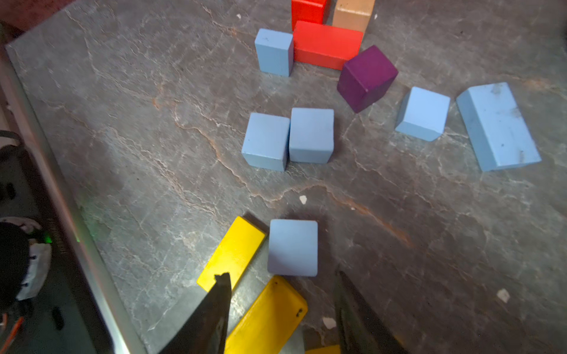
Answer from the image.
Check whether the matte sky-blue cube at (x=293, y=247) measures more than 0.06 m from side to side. No
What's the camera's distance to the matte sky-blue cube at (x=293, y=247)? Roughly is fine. 12 cm
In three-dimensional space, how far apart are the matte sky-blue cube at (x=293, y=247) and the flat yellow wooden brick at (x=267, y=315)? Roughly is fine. 5 cm
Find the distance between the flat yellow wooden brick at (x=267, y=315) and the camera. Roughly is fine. 13 cm
